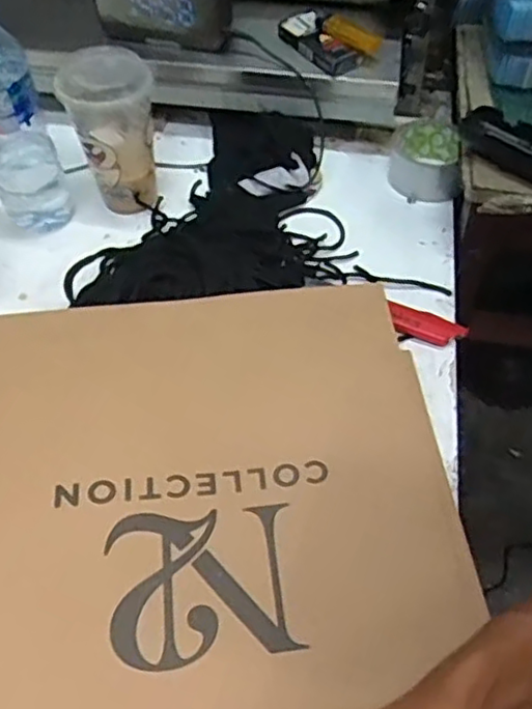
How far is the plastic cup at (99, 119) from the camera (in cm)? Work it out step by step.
Endpoints: (83, 48), (154, 205)
True size ≈ 17.5 cm
Apparent size = sqrt((154 - 83)^2 + (205 - 48)^2) = 172 px
Focal length ≈ 680 px
Distance = focal length * true size / apparent size = 680 * 17.5 / 172 = 69.2 cm
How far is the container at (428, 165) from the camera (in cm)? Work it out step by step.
Endpoints: (424, 118), (424, 202)
True size ≈ 9.5 cm
Apparent size = 202 - 118 = 84 px
Distance = focal length * true size / apparent size = 680 * 9.5 / 84 = 76.9 cm
